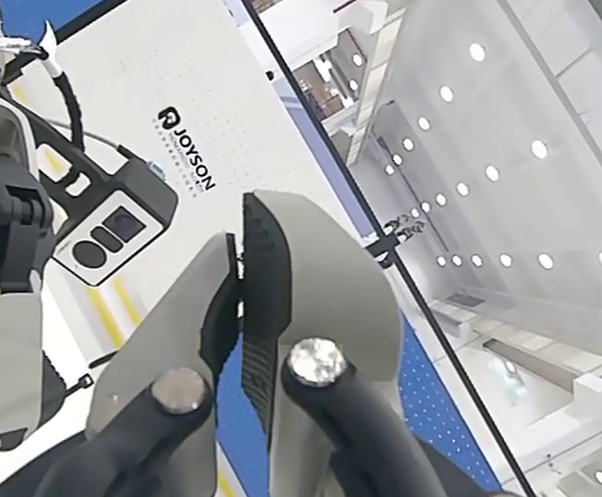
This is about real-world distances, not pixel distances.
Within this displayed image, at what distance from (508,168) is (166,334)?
270.68 inches

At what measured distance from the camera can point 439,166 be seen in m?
7.803

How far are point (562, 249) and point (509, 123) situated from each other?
149.0cm

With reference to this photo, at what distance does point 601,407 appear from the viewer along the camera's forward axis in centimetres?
554.9

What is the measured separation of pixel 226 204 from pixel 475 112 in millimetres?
5513

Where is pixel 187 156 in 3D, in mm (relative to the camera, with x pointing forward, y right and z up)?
(1616, -339, 246)

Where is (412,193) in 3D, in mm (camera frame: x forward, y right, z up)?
(7960, 1469, 686)

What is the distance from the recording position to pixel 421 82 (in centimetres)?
704.9

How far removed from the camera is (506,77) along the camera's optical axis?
5712 millimetres

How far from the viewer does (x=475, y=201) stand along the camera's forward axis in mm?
7523

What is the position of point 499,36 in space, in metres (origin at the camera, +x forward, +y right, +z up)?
(5.452, 1.884, 1.985)

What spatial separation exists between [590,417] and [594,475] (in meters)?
1.384

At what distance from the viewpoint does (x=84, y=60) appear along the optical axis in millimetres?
1649

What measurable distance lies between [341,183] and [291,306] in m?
1.524

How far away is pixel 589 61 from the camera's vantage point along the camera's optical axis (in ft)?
15.273

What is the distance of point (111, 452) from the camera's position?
81 mm

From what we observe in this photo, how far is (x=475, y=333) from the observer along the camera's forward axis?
7.565 metres
